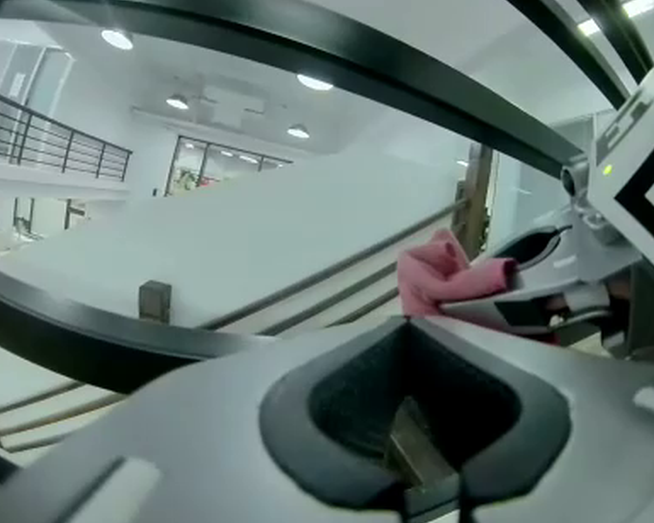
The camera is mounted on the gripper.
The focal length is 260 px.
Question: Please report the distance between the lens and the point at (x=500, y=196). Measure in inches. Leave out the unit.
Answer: 109.7

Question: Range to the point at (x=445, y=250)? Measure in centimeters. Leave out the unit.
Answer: 16.3

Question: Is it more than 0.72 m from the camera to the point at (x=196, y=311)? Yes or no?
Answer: yes

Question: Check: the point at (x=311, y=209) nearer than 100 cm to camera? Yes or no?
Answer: no

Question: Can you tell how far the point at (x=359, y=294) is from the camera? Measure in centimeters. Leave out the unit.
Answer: 158.7

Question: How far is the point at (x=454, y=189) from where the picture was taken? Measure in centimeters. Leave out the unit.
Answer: 164.3

